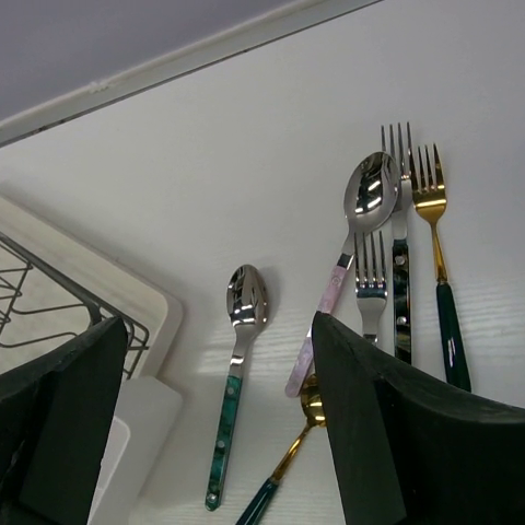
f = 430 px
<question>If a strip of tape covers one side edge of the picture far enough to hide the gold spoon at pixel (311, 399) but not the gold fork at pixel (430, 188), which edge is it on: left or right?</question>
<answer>left</answer>
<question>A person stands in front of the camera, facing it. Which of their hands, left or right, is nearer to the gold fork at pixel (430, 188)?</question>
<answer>left</answer>
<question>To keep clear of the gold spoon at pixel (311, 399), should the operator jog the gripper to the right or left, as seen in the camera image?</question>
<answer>left</answer>
